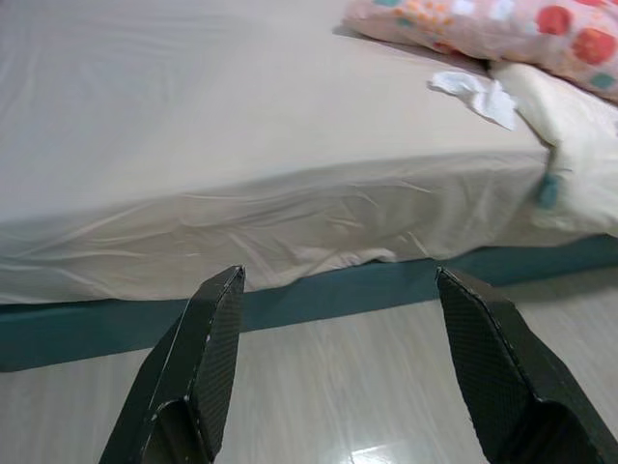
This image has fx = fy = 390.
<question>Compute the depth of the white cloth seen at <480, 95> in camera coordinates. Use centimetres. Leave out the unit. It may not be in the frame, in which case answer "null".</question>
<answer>73.8</answer>
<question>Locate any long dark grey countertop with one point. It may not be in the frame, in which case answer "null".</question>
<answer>null</answer>
